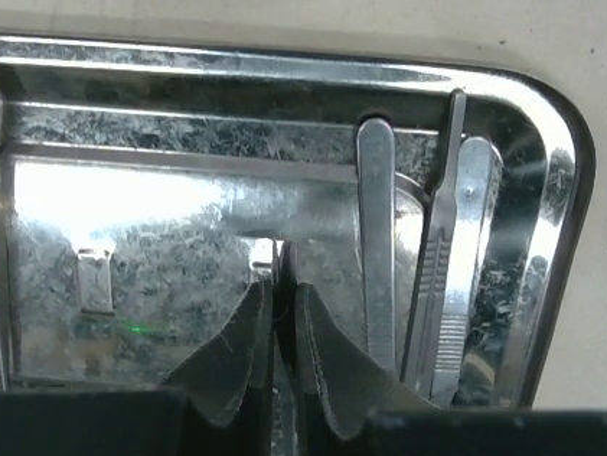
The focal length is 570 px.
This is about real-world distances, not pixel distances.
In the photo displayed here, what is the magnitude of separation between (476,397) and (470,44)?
124 millimetres

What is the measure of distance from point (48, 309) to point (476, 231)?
0.15 meters

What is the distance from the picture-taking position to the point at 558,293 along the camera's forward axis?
0.19m

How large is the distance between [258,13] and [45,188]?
0.09m

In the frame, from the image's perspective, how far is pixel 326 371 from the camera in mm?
87

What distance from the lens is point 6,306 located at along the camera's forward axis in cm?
20.0

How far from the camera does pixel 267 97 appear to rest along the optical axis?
6.62 inches

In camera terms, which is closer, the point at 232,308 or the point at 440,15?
the point at 440,15

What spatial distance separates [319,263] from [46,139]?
0.312 feet

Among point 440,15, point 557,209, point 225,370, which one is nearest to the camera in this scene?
point 225,370

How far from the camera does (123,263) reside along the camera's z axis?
0.626ft

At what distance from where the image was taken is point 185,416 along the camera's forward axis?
39 millimetres

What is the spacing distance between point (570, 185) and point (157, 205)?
5.08 inches

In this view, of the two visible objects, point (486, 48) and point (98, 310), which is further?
point (98, 310)

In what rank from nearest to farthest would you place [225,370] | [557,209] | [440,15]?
[225,370]
[440,15]
[557,209]

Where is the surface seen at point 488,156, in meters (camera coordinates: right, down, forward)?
(0.056, -0.022, 0.173)

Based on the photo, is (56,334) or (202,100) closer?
(202,100)

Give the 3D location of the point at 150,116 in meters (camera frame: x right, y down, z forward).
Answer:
(-0.046, -0.034, 0.171)

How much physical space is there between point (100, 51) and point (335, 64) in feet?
0.23

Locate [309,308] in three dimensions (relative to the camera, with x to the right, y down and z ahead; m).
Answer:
(0.001, 0.017, 0.120)

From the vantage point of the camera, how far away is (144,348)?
0.670 feet

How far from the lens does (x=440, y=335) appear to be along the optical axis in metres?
0.20

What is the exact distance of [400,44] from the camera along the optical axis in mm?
162
